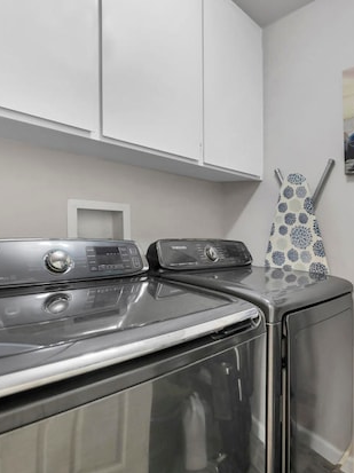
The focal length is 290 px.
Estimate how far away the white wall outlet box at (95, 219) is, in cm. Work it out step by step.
Edge pixels: (67, 218), (130, 220)
True size: about 29.9 cm
Size in pixels = sqrt((130 - 67)^2 + (220 - 218)^2) = 63 px
Depth = focal length * true size / size in pixels = 290 * 29.9 / 63 = 137.6 cm
